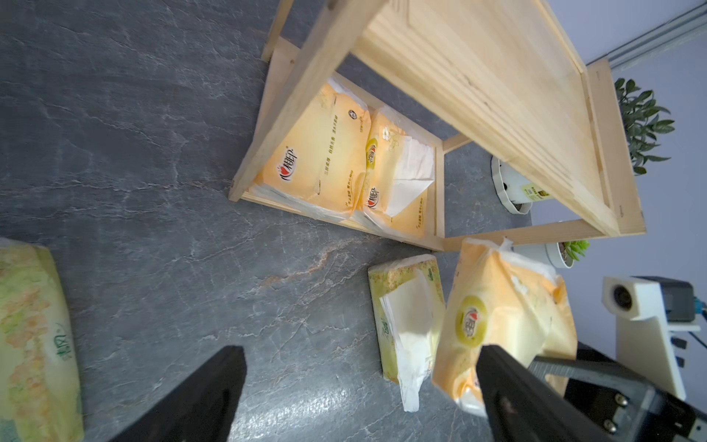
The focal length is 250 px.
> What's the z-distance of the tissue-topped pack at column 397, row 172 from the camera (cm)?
I'd say 29.7 centimeters.
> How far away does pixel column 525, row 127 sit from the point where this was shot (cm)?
Maybe 14.1 centimeters.
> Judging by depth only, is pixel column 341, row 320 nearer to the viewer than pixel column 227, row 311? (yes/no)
no
